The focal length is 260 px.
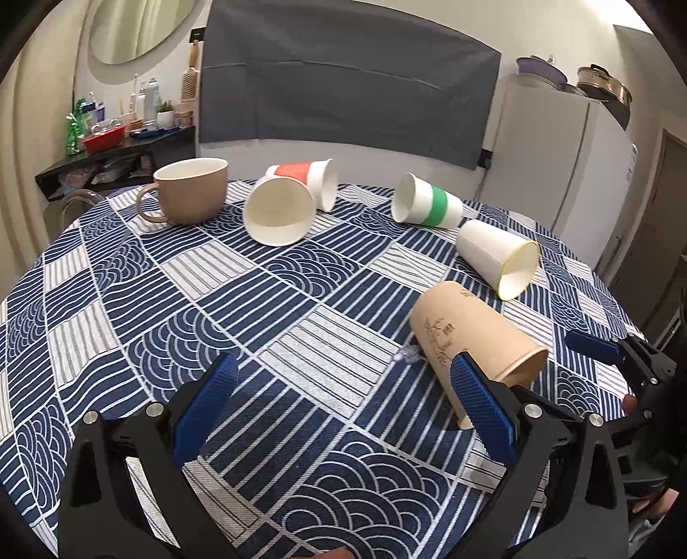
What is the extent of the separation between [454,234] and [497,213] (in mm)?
238

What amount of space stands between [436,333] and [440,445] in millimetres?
72

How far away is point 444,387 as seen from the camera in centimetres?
15.2

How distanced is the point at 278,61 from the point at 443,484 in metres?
1.069

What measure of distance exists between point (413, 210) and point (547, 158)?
2.671ft

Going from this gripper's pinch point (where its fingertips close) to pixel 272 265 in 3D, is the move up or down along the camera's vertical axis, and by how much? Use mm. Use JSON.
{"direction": "up", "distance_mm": 49}

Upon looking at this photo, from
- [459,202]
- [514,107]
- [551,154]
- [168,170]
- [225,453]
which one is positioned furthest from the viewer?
[514,107]

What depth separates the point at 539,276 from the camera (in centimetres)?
32.4

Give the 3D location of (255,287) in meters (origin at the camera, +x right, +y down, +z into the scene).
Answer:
(-0.075, 0.006, 0.220)

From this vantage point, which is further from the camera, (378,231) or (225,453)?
(378,231)

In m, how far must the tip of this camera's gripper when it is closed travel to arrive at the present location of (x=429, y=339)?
0.066

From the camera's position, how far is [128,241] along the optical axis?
241 millimetres

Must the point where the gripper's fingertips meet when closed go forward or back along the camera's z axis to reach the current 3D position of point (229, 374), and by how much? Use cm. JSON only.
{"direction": "back", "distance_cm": 3.0}

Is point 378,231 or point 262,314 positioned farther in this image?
point 378,231

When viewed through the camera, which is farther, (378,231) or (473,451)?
(378,231)

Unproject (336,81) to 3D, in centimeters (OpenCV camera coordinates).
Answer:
(-2.2, -69.9, 73.8)

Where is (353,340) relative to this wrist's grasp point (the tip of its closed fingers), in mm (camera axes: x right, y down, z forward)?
(8, 9, 60)

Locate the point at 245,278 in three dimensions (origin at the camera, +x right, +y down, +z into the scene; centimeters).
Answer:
(-8.7, -0.2, 22.8)

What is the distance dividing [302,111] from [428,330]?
91.4 centimetres

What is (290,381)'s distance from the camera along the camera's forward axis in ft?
0.513

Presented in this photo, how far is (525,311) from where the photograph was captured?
0.250m

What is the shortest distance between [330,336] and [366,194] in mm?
333

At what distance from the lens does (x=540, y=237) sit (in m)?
0.491

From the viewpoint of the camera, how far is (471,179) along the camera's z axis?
1.043 meters

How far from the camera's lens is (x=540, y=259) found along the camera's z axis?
382 millimetres

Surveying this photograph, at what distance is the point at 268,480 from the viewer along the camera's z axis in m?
0.103

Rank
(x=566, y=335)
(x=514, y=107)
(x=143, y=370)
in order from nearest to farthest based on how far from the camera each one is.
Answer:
(x=143, y=370) → (x=566, y=335) → (x=514, y=107)
